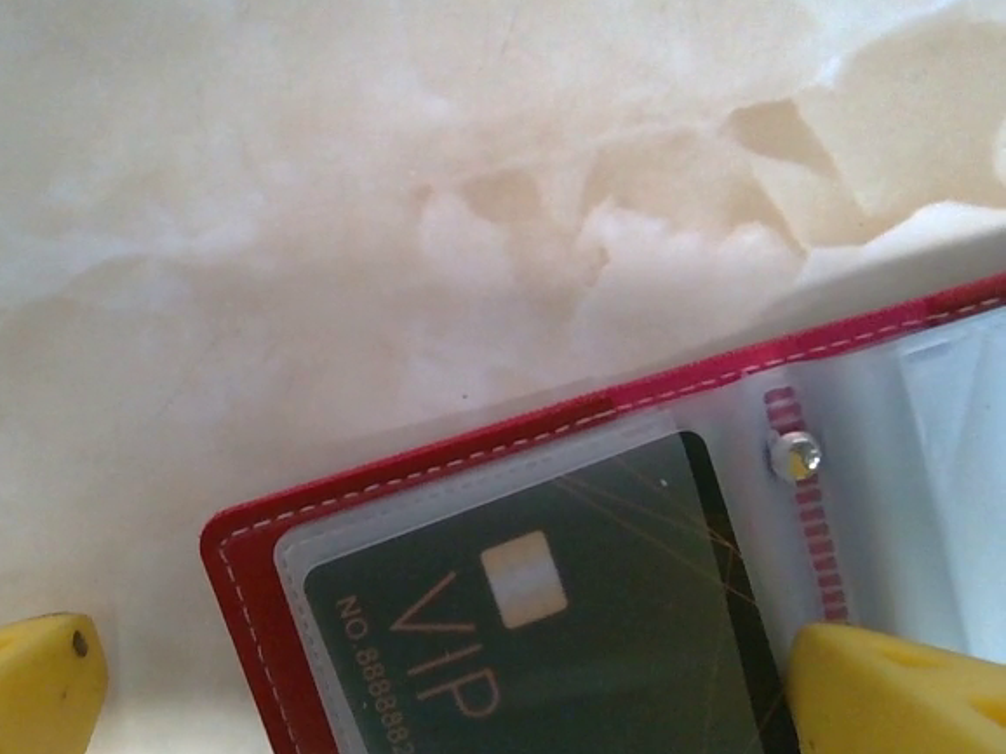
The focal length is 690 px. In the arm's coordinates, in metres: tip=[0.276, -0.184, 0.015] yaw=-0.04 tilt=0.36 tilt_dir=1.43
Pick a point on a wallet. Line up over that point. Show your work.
Wallet: at (540, 612)
Where the gripper would land: (443, 654)
Gap right in the image ≈ 0.012 m
Gap up in the image ≈ 0.009 m
Image right, in the arm's axes = (cos(yaw), sin(yaw)) = (cos(-0.04), sin(-0.04)) = (0.999, -0.040)
Image up, in the arm's axes = (-sin(yaw), cos(yaw)) = (0.040, 0.999)
Move = gap right × image right + gap up × image up = 0.012 × (0.999, -0.040) + 0.009 × (0.040, 0.999) = (0.012, 0.009) m
New position = tip + move = (0.276, -0.184) + (0.012, 0.009) = (0.288, -0.175) m
Length of the move = √(0.012² + 0.009²) = 0.015 m
Lined up before moving (within 0.02 m)? 0.015 < 0.02, so yes
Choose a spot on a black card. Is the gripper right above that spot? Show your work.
Black card: at (550, 650)
Where the gripper would land: (443, 654)
Gap right in the image ≈ 0.013 m
Gap up in the image ≈ 0.005 m
Image right, in the arm's axes = (cos(yaw), sin(yaw)) = (cos(-0.04), sin(-0.04)) = (0.999, -0.040)
Image up, in the arm's axes = (-sin(yaw), cos(yaw)) = (0.040, 0.999)
Move = gap right × image right + gap up × image up = 0.013 × (0.999, -0.040) + 0.005 × (0.040, 0.999) = (0.013, 0.004) m
New position = tip + move = (0.276, -0.184) + (0.013, 0.004) = (0.289, -0.180) m
Length of the move = √(0.013² + 0.004²) = 0.014 m
Lined up (within 0.02 m)? 0.014 < 0.02, so yes
